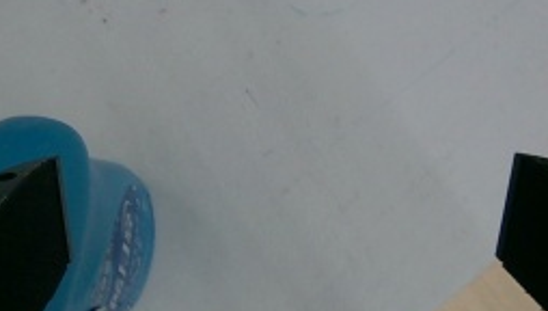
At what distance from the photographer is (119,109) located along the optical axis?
1.014ft

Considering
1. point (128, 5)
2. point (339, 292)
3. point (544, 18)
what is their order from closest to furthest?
point (339, 292) < point (128, 5) < point (544, 18)

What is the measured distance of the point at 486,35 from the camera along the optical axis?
351 mm

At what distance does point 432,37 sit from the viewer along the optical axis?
1.134 feet

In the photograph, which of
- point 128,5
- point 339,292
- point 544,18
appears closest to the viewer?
point 339,292

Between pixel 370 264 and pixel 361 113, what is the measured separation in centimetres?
10.1

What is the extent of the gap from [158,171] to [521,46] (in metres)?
0.273

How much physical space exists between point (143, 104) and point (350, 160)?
0.145 metres

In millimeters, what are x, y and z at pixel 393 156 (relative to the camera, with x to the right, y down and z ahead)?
(80, 1, 325)

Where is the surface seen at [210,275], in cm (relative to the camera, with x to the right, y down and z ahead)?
(-4.1, 7.6, 29.6)

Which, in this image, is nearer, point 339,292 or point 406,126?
point 339,292

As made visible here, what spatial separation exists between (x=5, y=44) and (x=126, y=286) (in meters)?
0.196

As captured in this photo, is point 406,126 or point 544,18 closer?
point 406,126

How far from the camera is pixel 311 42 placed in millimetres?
335

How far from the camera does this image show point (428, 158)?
0.328m

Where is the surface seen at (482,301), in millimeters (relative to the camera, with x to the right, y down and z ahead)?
(137, 96, 325)

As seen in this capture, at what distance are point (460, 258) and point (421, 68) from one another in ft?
0.431

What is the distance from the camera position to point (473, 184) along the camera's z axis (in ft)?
1.075

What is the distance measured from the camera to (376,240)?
0.313m

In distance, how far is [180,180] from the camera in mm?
305

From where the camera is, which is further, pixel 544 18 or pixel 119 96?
pixel 544 18

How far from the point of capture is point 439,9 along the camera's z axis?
0.351 metres

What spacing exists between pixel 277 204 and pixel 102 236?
14.8 centimetres
